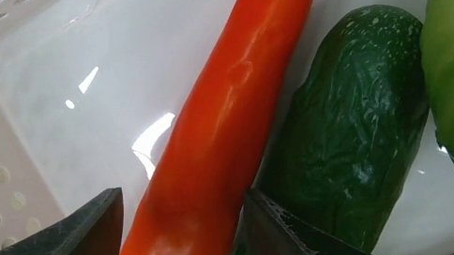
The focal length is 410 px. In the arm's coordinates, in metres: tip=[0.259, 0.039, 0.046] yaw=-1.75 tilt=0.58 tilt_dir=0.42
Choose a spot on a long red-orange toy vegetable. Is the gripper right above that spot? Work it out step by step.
Long red-orange toy vegetable: pixel (178, 243)
Going straight down, the gripper lands at: (180, 199)
Gap right in the image ≈ 0.002 m
Gap up in the image ≈ -0.013 m
Image right, in the arm's axes = (cos(yaw), sin(yaw)) = (cos(-1.75), sin(-1.75)) = (-0.178, -0.984)
Image up, in the arm's axes = (-sin(yaw), cos(yaw)) = (0.984, -0.178)
Move = gap right * image right + gap up * image up = 0.002 * (-0.178, -0.984) + (-0.013) * (0.984, -0.178) = (-0.013, 0.000) m
New position = tip + move = (0.259, 0.039) + (-0.013, 0.000) = (0.246, 0.039) m
Distance to move = sqrt((-0.013)^2 + 0.000^2) = 0.013 m
Lined up (within 0.02 m)? 0.013 < 0.02, so yes
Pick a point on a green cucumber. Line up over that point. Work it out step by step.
Green cucumber: pixel (344, 149)
Going straight down, the gripper lands at: (180, 199)
Gap right in the image ≈ 0.053 m
Gap up in the image ≈ 0.026 m
Image right, in the arm's axes = (cos(yaw), sin(yaw)) = (cos(-1.75), sin(-1.75)) = (-0.178, -0.984)
Image up, in the arm's axes = (-sin(yaw), cos(yaw)) = (0.984, -0.178)
Move = gap right * image right + gap up * image up = 0.053 * (-0.178, -0.984) + 0.026 * (0.984, -0.178) = (0.016, -0.057) m
New position = tip + move = (0.259, 0.039) + (0.016, -0.057) = (0.275, -0.018) m
Distance to move = sqrt(0.016^2 + (-0.057)^2) = 0.059 m
Lined up before the move (within 0.02 m)? 0.059 >= 0.02, so no
